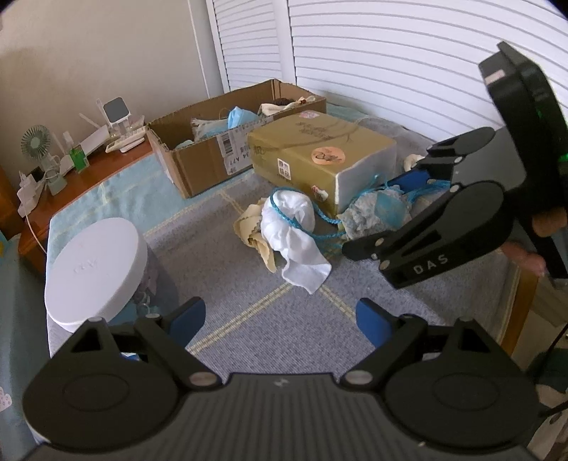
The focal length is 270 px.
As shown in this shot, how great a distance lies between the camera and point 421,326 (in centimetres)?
7.8

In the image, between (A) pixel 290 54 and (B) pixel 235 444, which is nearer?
(B) pixel 235 444

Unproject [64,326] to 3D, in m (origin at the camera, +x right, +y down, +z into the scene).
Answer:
(-0.146, 0.060, 0.126)

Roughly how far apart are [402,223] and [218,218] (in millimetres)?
181

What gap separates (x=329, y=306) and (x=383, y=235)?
65mm

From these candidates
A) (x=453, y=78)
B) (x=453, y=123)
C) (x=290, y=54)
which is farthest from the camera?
(x=290, y=54)

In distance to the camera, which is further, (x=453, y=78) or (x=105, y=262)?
(x=453, y=78)

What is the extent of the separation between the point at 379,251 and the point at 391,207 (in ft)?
0.239

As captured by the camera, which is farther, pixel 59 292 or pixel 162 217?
pixel 162 217

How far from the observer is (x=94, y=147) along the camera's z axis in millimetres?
621

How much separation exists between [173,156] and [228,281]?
0.479 ft

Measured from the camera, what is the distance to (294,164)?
0.238 m

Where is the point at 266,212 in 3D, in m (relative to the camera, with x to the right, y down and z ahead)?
(-0.012, -0.021, 0.215)

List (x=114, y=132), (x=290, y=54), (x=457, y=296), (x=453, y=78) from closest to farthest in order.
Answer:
(x=457, y=296) → (x=453, y=78) → (x=290, y=54) → (x=114, y=132)

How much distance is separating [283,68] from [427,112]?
14.34 inches

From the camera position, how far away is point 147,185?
1.124 feet

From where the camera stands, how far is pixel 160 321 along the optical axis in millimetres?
95

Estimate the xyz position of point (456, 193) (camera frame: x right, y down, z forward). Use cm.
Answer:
(10.9, -2.7, 13.6)

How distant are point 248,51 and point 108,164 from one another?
0.524m

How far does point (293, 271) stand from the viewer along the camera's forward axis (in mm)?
208

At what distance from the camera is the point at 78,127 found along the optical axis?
647 mm

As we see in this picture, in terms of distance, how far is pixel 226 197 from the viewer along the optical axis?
0.969 feet

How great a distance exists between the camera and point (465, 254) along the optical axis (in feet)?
0.372
